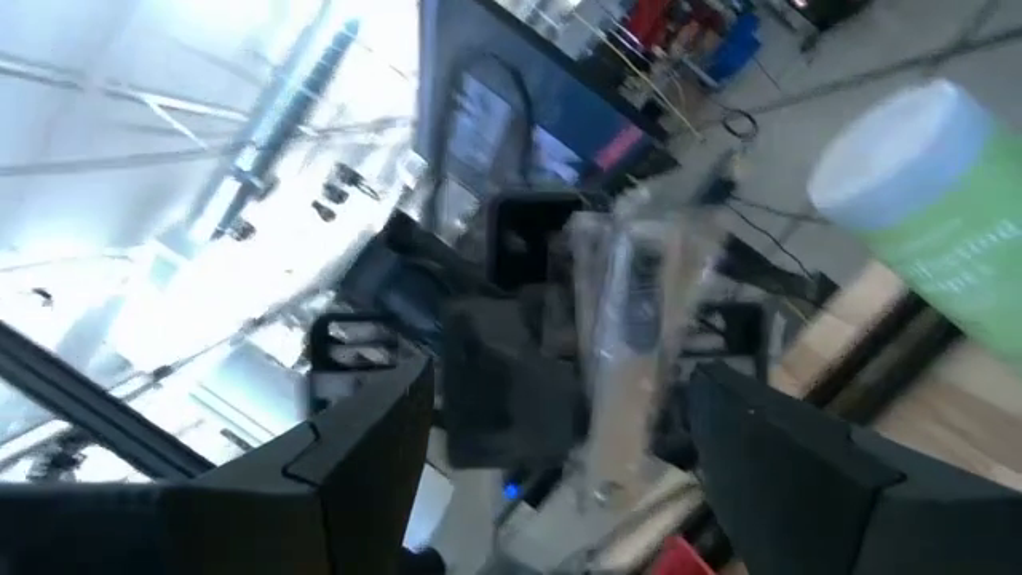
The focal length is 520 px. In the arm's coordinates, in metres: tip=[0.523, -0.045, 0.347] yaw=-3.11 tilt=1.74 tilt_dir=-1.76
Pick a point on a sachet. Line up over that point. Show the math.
Sachet: pixel (633, 312)
Going straight down, the gripper lands at: (595, 404)
Offset right in the image ≈ 0.020 m
Offset up in the image ≈ -0.006 m (as if seen from straight overhead; perspective puts the point's pixel above the landing spot)
Image right, in the arm's axes = (cos(yaw), sin(yaw)) = (cos(-3.11), sin(-3.11)) = (-1.000, -0.032)
Image up, in the arm's axes = (-sin(yaw), cos(yaw)) = (0.032, -1.000)
Move = offset right × image right + offset up × image up = 0.020 × (-1.000, -0.032) + (-0.006) × (0.032, -1.000) = (-0.020, 0.005) m
Target = tip + move = (0.523, -0.045) + (-0.020, 0.005) = (0.503, -0.040) m
Length of the move = √((-0.020)² + 0.005²) = 0.021 m
Lined up already (within 0.02 m)? 0.021 ≥ 0.02, so no
